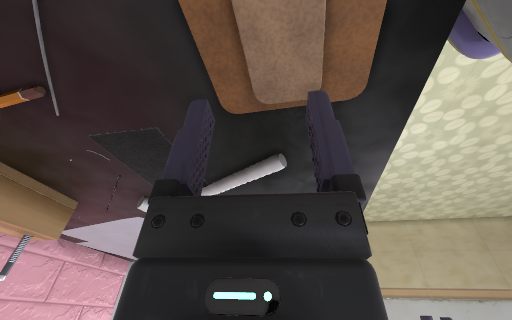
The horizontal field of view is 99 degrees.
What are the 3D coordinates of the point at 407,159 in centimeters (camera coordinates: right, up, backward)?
(99.2, 0.3, -144.1)

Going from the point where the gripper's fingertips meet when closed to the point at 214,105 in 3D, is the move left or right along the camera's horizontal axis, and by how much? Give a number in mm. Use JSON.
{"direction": "left", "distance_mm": 33}

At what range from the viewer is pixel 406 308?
1.870 metres

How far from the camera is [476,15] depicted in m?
0.286

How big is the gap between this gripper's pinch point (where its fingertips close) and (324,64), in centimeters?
4.8

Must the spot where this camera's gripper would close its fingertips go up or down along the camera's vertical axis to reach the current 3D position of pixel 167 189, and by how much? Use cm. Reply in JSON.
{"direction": "down", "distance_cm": 4.2}

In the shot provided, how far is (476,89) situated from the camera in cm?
100.3

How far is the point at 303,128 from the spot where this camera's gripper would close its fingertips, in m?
0.069

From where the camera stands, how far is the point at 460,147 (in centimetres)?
132.9

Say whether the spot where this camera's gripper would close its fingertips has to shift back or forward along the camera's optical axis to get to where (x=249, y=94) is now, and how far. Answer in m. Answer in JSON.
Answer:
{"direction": "forward", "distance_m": 0.025}

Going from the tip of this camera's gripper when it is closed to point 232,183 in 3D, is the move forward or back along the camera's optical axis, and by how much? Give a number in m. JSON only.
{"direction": "forward", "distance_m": 0.107}

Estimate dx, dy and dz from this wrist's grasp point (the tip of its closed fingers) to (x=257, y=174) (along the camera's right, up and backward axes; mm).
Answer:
(0, -45, -90)

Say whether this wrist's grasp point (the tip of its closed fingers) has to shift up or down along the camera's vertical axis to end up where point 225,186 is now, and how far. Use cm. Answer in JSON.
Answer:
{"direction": "down", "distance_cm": 5.9}

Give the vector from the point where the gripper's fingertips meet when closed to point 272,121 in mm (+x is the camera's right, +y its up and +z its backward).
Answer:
(12, 1, -52)

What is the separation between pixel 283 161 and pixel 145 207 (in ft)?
0.643

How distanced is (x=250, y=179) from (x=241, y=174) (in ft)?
0.035

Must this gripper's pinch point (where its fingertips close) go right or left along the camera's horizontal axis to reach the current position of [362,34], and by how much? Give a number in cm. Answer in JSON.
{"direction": "right", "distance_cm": 5.6}

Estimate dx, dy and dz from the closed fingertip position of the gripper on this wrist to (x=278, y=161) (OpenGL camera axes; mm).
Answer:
(19, -32, -76)

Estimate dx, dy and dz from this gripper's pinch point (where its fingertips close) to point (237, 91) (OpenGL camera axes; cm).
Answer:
(-1.4, 1.6, -2.3)
